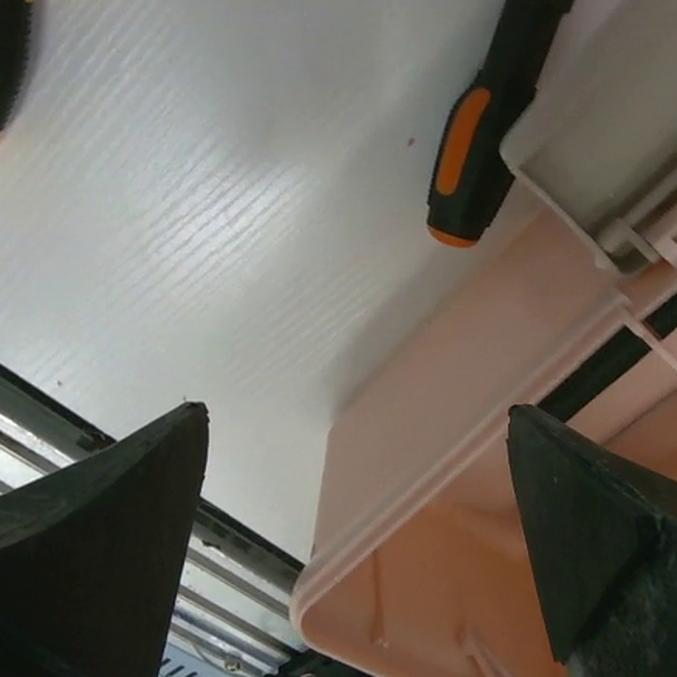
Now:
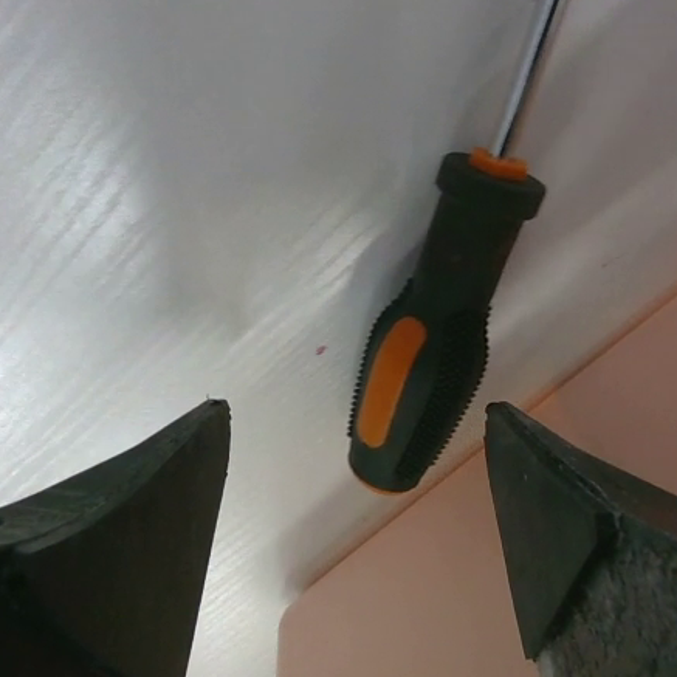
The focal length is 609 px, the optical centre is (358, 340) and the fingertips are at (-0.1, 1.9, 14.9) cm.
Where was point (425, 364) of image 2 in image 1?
[488, 119]
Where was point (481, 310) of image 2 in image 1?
[531, 83]
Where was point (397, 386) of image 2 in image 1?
[468, 138]
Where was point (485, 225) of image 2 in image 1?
[535, 13]
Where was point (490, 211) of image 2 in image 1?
[539, 2]
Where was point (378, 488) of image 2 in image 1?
[448, 235]
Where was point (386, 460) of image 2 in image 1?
[457, 204]
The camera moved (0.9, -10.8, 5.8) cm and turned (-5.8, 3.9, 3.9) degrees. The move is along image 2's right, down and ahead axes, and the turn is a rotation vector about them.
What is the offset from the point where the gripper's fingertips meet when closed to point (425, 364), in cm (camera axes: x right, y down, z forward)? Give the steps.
Same point in image 1: (488, 119)
Lens distortion: small
Corrected for the turn = (488, 119) rotated by (5.8, -3.9, -3.9) degrees = (432, 42)
Shift in y = 42 - 364 = -322 px
Pixels from centre = 42 - 340 = -298 px
Depth = (focal length * move down - pixels from centre * move ahead) / shift = (609 * (-10.8) - (-298) * 5.8) / (-322) = (-6577.2 - (-1728.4)) / (-322) = -4848.8 / (-322) = 15.1 cm
Right of the camera = (x - centre x) * depth / focal length = (425 - 358) * 15.1 / 609 = 1.7 cm
Down from the camera = (y - centre y) * depth / focal length = (364 - 340) * 15.1 / 609 = 0.6 cm
Offset = (right, down, depth) - fingertips = (1.7, 0.6, 15.1) - (-0.1, 1.9, 14.9) = (1.8, -1.3, 0.2) cm
Between the fingers? maybe
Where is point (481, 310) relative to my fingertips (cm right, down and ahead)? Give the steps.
Same point in image 1: (531, 83)
Lens distortion: small
Corrected for the turn = (531, 83) rotated by (5.8, -3.9, -3.9) degrees = (474, 1)
Shift in y = 1 - 310 = -309 px
Pixels from centre = 1 - 340 = -339 px
Depth = (focal length * move down - pixels from centre * move ahead) / shift = (609 * (-10.8) - (-339) * 5.8) / (-309) = (-6577.2 - (-1966.2)) / (-309) = -4611 / (-309) = 14.9 cm
Right of the camera = (x - centre x) * depth / focal length = (481 - 358) * 14.9 / 609 = 3.0 cm
Down from the camera = (y - centre y) * depth / focal length = (310 - 340) * 14.9 / 609 = -0.7 cm
Offset = (right, down, depth) - fingertips = (3.0, -0.7, 14.9) - (-0.1, 1.9, 14.9) = (3.1, -2.6, 0.0) cm
Between the fingers? no
